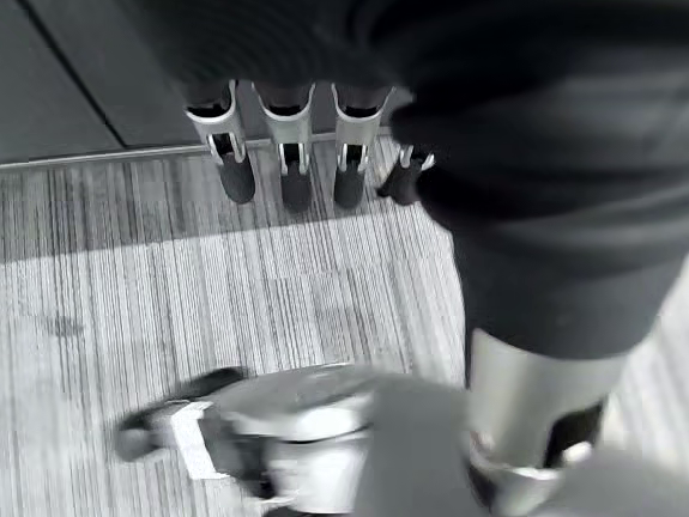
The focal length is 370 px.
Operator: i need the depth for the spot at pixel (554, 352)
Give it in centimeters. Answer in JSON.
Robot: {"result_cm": 7.6}
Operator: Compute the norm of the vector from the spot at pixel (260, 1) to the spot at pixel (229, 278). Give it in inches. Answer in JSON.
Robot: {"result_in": 23.9}
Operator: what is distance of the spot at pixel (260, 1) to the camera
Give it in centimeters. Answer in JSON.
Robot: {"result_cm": 6.4}
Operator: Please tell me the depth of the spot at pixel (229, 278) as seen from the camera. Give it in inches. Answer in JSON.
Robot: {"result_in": 25.1}
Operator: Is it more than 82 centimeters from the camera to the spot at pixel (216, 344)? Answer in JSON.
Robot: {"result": false}
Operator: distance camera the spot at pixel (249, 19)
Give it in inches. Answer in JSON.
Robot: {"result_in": 2.7}
